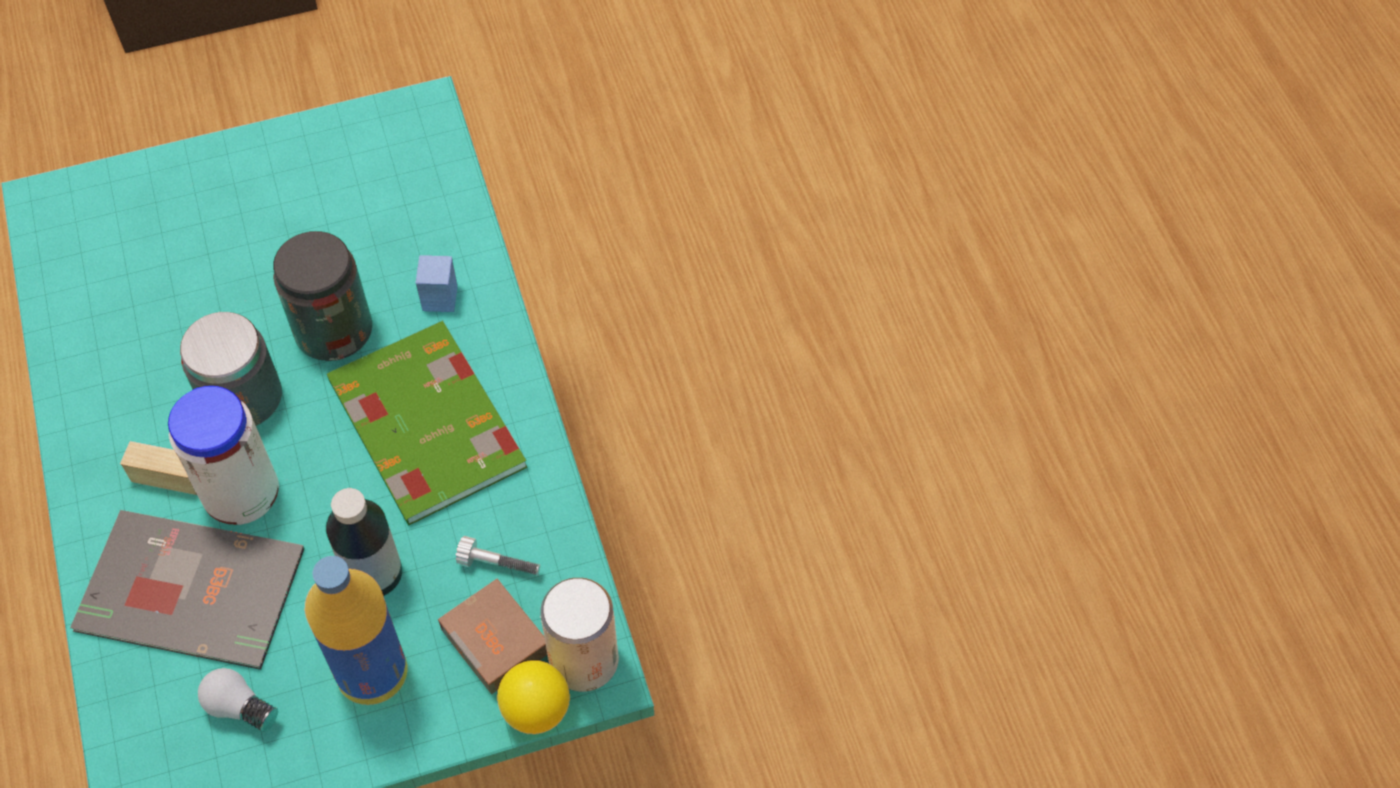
Report the point-to-point distance between the jar @ (223, 455) and the point at (1228, 515). Report lengths in m. Answer: 1.47 metres
Please verify whether the lens is less than 2.2 metres from the bottle @ (355, 632). (yes/no) Answer: yes
Identify the one closer to the camera: the point at (1228, 515) or the point at (88, 622). Answer: Looks like the point at (88, 622).
what is distance of the jar @ (223, 455) to the camera
Report lengths in m. Answer: The jar @ (223, 455) sits about 1.67 metres away.
